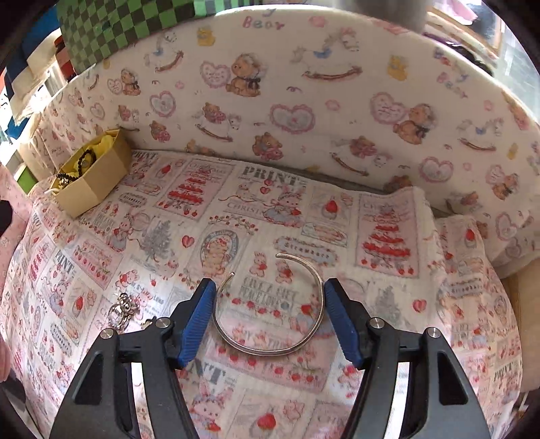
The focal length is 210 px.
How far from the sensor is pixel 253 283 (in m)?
0.130

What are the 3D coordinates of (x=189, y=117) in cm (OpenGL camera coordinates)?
(-7.9, 10.8, -17.1)

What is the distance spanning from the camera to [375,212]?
160 mm

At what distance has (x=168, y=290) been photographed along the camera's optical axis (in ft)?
0.421

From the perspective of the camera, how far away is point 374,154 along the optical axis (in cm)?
14.9

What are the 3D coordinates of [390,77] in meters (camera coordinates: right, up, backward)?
(0.079, 0.098, -0.091)

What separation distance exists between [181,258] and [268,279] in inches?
2.58

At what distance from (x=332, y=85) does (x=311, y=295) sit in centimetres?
14.2

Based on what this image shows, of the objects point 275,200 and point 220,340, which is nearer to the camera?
point 220,340

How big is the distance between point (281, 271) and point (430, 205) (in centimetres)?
16.9

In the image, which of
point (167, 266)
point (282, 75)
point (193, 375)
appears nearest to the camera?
point (193, 375)

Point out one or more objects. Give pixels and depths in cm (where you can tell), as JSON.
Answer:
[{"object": "small metal trinket", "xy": [123, 312], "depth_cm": 11.7}, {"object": "silver open cuff bangle", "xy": [270, 348]}]

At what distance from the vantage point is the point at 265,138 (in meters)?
0.173

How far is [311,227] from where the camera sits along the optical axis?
0.155 m

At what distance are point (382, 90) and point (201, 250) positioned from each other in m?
0.172

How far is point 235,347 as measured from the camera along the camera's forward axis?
10.8 centimetres

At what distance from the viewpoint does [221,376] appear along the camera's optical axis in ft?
0.322
